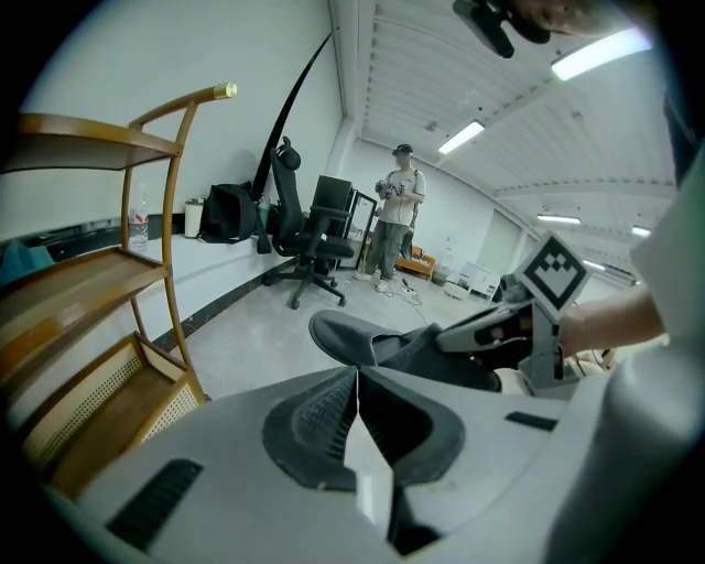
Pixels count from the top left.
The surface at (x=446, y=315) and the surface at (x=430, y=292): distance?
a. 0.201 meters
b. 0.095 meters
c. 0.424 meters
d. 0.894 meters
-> d.
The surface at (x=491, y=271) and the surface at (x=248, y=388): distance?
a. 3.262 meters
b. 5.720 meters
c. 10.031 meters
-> b.
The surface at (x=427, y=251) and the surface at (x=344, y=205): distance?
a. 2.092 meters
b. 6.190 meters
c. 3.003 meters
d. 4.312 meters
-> c.
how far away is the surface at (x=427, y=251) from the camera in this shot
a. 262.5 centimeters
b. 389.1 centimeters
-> b.
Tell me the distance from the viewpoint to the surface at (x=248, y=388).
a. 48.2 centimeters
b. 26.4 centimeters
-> a.
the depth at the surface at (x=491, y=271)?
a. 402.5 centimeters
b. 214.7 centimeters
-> a.
